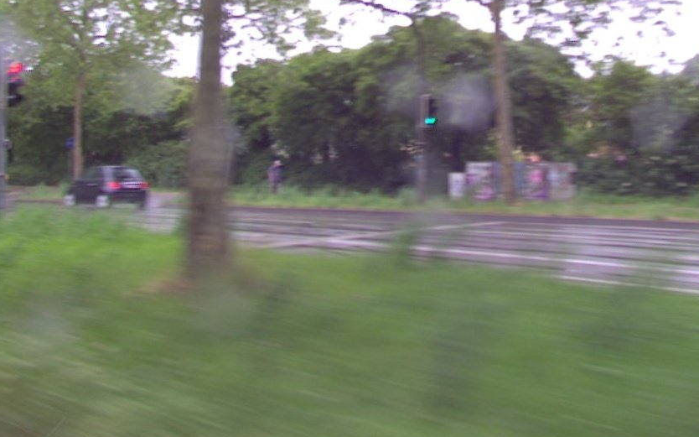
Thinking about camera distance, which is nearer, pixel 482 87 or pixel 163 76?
pixel 482 87

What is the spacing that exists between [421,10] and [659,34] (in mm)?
7340

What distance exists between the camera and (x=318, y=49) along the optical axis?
3257cm

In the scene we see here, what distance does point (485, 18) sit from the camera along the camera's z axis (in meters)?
22.2

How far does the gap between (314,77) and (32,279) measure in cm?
2542

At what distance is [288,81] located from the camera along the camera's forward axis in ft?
109

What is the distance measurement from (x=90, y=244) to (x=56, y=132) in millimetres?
39938

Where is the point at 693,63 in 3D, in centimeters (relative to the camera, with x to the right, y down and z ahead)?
(1138, -494, 2636)

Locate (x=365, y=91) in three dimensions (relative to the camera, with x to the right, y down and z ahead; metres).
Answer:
(0.64, -4.47, 30.23)

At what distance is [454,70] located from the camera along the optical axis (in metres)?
28.9

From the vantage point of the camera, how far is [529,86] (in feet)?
93.4

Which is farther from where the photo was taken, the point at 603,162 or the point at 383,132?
the point at 383,132

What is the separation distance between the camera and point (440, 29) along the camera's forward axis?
24.4 meters

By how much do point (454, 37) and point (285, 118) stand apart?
13082 millimetres

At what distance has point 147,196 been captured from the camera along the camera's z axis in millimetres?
29440

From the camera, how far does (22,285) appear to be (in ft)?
29.9

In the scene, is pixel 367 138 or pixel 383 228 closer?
pixel 383 228

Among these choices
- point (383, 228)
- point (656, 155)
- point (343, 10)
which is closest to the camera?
point (343, 10)

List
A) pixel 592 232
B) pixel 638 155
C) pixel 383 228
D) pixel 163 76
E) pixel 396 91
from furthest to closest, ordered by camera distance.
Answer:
pixel 163 76 → pixel 396 91 → pixel 638 155 → pixel 383 228 → pixel 592 232

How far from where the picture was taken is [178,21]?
31.8 m

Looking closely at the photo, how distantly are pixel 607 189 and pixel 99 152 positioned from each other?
2960 cm

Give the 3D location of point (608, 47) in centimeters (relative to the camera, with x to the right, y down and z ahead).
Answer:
(694, -443, 2151)

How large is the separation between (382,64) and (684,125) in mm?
11450
